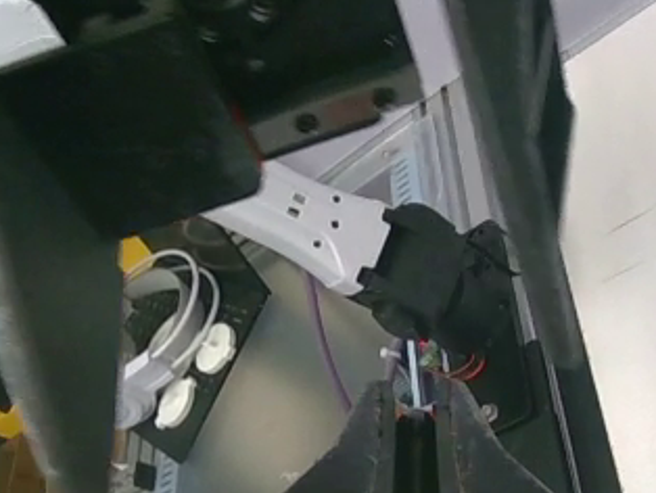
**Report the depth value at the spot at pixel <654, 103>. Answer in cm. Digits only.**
65.3

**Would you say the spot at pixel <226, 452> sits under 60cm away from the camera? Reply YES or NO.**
NO

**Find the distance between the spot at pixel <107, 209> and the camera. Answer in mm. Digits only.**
197

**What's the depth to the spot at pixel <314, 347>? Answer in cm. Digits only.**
82.6

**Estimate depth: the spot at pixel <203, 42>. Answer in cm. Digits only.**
19.1

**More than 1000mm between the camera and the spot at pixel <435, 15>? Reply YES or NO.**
NO

